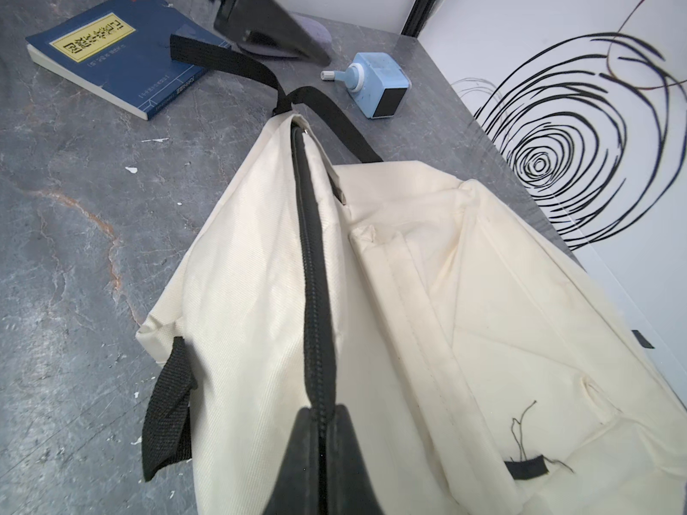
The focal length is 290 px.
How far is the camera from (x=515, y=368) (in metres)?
0.27

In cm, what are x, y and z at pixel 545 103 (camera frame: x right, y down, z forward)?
(34.2, -24.6, 52.2)

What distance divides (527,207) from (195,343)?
20.28 inches

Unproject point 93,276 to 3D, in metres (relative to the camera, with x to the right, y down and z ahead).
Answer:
(-0.194, 0.014, 0.208)

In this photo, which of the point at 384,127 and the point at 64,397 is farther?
the point at 384,127

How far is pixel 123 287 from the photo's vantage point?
212 mm

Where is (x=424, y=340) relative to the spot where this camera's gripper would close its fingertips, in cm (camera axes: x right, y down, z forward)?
(7.3, 1.4, 14.9)

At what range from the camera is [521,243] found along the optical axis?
1.110 ft

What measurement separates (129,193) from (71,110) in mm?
114

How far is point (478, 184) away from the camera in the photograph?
372 millimetres

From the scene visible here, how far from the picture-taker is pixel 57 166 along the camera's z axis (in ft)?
0.77

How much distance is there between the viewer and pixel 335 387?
0.09m

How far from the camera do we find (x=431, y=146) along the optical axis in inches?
18.55

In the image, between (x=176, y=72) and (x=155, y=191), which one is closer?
(x=155, y=191)

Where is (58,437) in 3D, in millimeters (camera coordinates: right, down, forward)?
(-174, 102, 161)

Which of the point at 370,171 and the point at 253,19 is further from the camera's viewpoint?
the point at 370,171

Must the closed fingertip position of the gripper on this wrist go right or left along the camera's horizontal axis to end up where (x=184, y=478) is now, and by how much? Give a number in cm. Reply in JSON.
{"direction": "left", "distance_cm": 9.5}

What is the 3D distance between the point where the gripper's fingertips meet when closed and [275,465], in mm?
35

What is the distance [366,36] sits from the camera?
1.922 ft

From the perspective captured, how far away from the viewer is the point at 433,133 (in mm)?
492

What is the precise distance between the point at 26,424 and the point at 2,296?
0.09 m

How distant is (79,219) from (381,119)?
40.4 centimetres

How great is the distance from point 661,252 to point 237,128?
1.900 ft

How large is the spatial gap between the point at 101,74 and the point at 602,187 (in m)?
0.68

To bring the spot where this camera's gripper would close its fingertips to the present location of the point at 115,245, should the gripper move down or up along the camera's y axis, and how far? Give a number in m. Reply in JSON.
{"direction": "up", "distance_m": 0.059}

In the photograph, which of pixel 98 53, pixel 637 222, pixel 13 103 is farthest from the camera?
pixel 637 222

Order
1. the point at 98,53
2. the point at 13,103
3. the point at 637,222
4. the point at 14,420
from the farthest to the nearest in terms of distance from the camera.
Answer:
the point at 637,222
the point at 98,53
the point at 13,103
the point at 14,420
